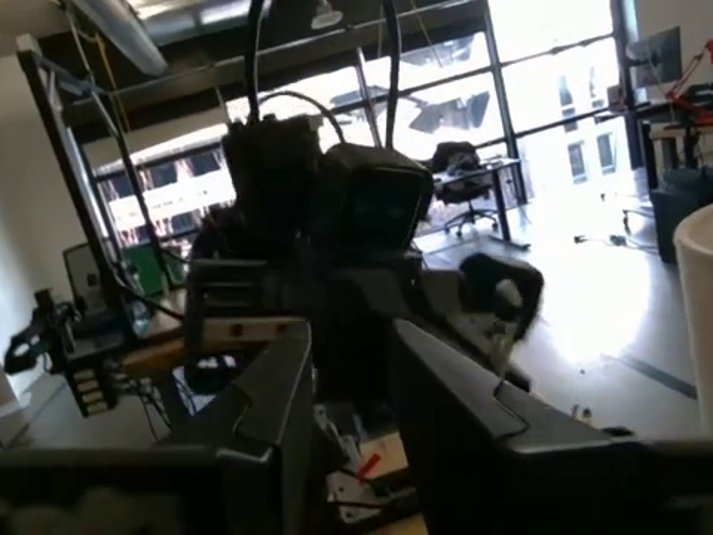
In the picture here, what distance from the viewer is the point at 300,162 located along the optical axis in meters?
0.28

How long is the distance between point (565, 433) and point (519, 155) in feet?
16.98

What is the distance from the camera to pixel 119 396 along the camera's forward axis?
5.466ft

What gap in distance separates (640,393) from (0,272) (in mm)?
4249

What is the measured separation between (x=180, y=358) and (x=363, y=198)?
1.51m

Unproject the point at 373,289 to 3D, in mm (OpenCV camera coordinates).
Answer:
(7, 9, 208)

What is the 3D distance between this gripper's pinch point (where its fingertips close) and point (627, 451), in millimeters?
72

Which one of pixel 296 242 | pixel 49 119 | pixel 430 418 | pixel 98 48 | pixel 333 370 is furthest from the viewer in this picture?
pixel 98 48

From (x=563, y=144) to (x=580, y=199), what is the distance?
561 millimetres

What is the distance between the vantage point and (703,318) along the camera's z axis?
19.9 cm

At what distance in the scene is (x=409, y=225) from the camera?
25.8 centimetres

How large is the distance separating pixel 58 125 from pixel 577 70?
472.0 centimetres

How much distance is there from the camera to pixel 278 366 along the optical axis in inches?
3.13

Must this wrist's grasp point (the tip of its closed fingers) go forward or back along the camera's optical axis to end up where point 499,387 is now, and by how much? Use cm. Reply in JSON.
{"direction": "back", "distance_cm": 3.4}

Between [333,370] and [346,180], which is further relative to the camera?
[346,180]

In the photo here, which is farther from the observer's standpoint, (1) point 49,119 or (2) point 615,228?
(2) point 615,228

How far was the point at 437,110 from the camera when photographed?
4852 millimetres

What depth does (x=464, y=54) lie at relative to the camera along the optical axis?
4.76 metres

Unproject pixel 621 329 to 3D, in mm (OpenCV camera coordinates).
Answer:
(1422, 332, 2735)

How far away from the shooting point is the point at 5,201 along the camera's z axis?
3789 millimetres

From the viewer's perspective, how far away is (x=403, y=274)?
24.1 centimetres

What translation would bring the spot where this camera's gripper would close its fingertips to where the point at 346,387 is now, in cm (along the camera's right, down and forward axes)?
(-0.5, 3.4, 9.8)

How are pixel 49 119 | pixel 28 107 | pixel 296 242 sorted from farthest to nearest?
1. pixel 28 107
2. pixel 49 119
3. pixel 296 242

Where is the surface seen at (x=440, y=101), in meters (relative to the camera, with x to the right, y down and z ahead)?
(0.815, -1.637, 4.838)

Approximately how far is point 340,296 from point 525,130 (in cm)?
512.3

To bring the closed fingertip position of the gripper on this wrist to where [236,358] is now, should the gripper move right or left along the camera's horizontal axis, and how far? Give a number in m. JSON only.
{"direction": "left", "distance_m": 0.051}

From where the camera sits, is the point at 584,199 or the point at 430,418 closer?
the point at 430,418
